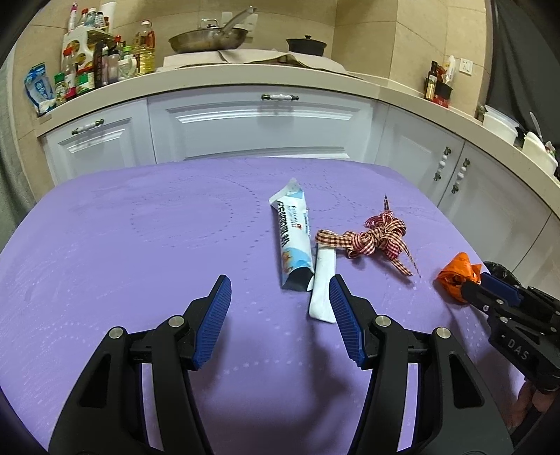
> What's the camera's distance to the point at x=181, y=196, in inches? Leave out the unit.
10.3
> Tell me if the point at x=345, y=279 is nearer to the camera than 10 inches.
Yes.
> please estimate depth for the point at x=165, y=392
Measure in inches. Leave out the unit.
1.6
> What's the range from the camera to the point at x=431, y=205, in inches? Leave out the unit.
12.1
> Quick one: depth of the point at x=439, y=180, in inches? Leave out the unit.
21.4
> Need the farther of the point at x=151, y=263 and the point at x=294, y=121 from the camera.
point at x=294, y=121
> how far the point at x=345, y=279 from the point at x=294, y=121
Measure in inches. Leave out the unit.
24.3
